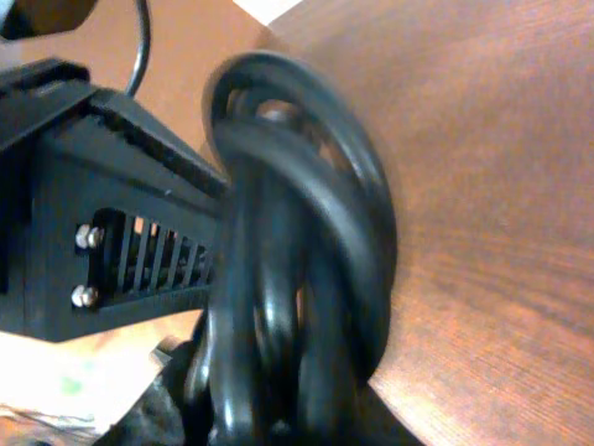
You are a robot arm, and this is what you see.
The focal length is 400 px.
**Determine the distance from the point at x=410, y=63 to the point at x=251, y=186.
A. 23.7 centimetres
B. 33.1 centimetres
C. 46.4 centimetres
D. 64.9 centimetres**
B.

**Could you estimate how far the point at x=172, y=416 is from the camera?
A. 10.4 centimetres
B. 6.2 centimetres
C. 3.7 centimetres**
B.

**What's the distance to the point at x=225, y=296 from the camera position?
A. 4.0 centimetres
B. 7.6 centimetres**
B.

**If I'm looking through this camera, how far away is the point at x=410, y=63?
A. 58.6 centimetres
B. 37.1 centimetres**
B.

**The point at x=172, y=416 to the point at x=357, y=383, how far?
A. 3.2 centimetres
B. 9.4 centimetres
C. 16.2 centimetres
D. 5.5 centimetres**
A.

**whether the point at x=251, y=186 is farther from the viewer than the point at x=427, y=97
A. Yes
B. No**
B.

**If I'm looking through this camera, how far away is the point at x=589, y=161?
A. 43.9 centimetres
B. 93.4 centimetres
C. 20.6 centimetres
D. 198.6 centimetres**
C.

